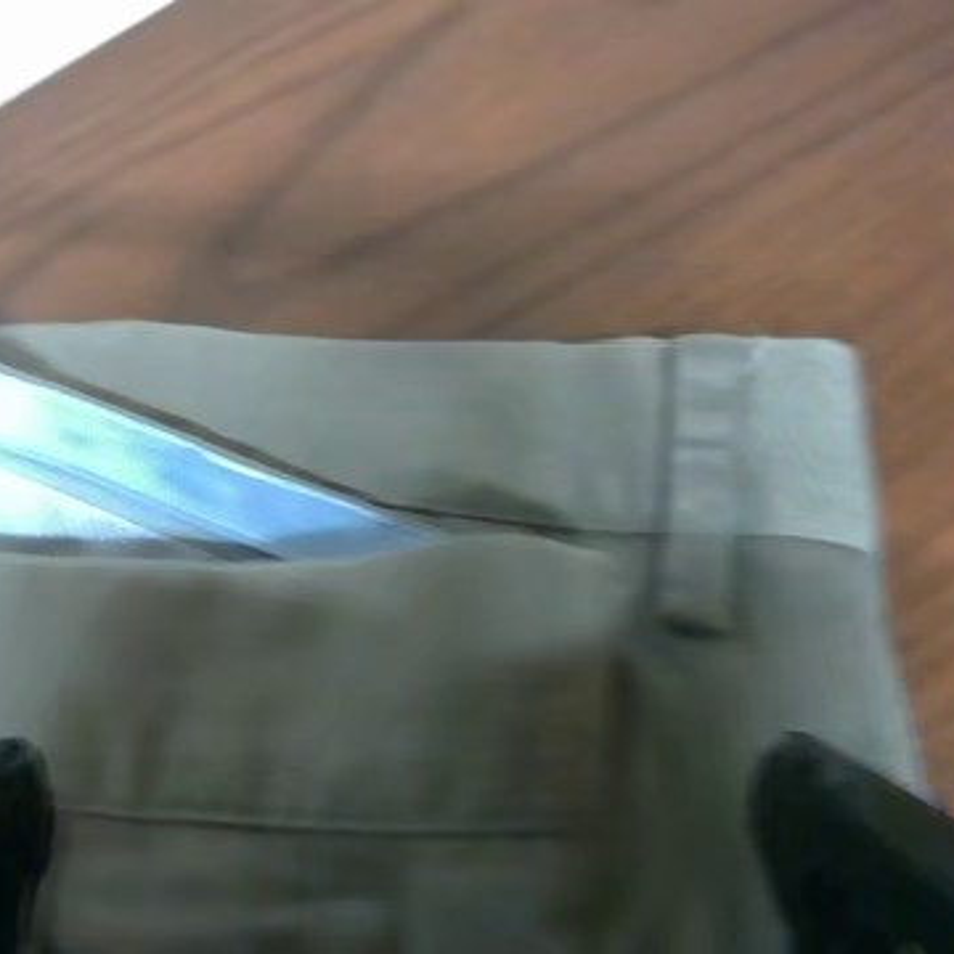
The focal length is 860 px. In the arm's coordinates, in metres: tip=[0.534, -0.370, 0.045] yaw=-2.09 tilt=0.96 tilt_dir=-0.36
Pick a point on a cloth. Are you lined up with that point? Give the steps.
Cloth: pixel (406, 751)
Going straight down, the gripper lands at: (433, 809)
Error right in the image ≈ -0.004 m
Error up in the image ≈ 0.007 m
Image right, in the arm's axes = (cos(yaw), sin(yaw)) = (cos(-2.09), sin(-2.09)) = (-0.496, -0.868)
Image up, in the arm's axes = (-sin(yaw), cos(yaw)) = (0.868, -0.496)
Move = error right · image right + error up · image up = -0.004 · (-0.496, -0.868) + 0.007 · (0.868, -0.496) = (0.008, 0.000) m
New position = tip + move = (0.534, -0.370) + (0.008, 0.000) = (0.542, -0.370) m
Distance to move = √(0.008² + 0.000²) = 0.008 m
Lined up (within 0.02 m)? 0.008 < 0.02, so yes
